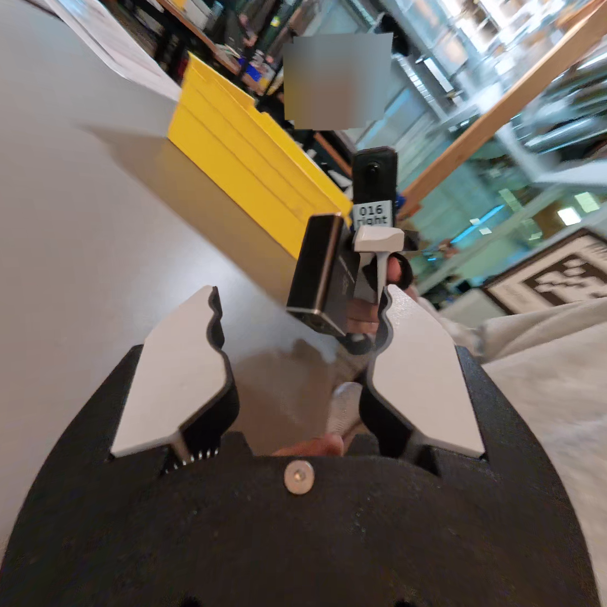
Question: Are the camera and the grey table at (82, 229) less than 40 cm apart? Return a boolean.
Answer: true

Question: Which is closer to where the photo was taken from, the point at (12, 273) or the wooden beam at (492, 111)? Answer in a sentence.
Answer: Looking at the point at (12, 273) and the wooden beam at (492, 111), the camera sits closer to the point at (12, 273).

Question: How far away from the viewer does the point at (162, 14) sit? Roughly is fine. Answer in a sentence.
Answer: The z-distance from the camera to the point at (162, 14) is 183 cm.

